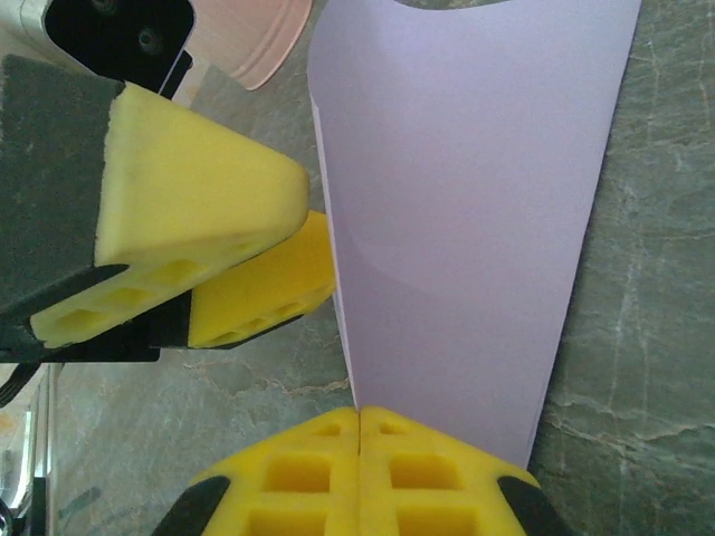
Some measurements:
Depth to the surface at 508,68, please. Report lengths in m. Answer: about 0.150m
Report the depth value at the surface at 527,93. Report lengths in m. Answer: about 0.141m
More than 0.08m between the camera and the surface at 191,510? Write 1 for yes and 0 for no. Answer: 0
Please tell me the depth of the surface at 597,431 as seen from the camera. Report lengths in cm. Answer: about 9.4cm
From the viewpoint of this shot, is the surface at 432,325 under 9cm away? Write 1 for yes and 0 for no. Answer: 0
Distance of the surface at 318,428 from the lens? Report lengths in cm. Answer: about 8.0cm
